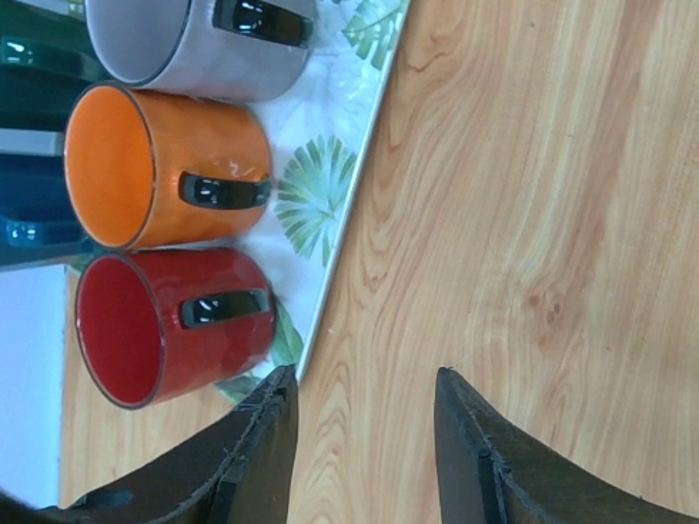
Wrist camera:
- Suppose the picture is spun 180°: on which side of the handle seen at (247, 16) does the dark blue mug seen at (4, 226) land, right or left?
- right
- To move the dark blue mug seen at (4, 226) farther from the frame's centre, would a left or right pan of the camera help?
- right
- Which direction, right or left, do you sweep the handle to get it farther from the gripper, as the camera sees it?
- left
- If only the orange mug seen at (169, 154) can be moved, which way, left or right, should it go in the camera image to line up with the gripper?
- right
